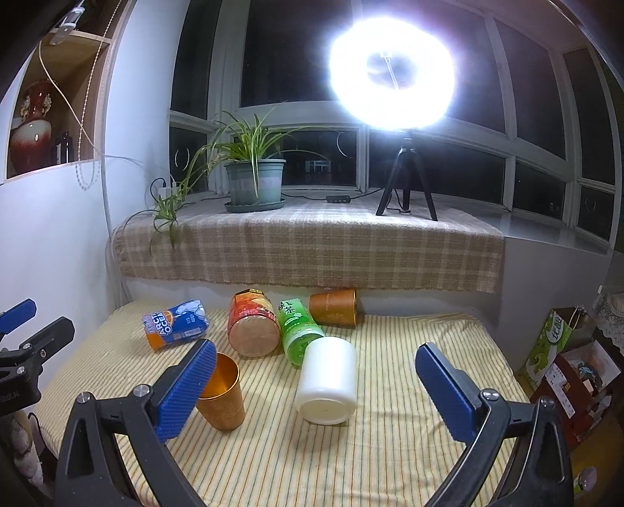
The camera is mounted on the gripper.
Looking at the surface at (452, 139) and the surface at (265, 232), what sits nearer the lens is the surface at (265, 232).
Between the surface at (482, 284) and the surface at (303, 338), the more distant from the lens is the surface at (482, 284).
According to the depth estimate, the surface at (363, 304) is 18.7 inches from the camera.
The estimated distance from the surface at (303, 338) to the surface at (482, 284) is 15.3 inches.
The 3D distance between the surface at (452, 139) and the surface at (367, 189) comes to 21.9 inches.
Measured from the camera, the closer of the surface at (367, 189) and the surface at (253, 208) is the surface at (253, 208).
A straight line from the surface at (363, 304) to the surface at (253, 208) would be 12.3 inches long.
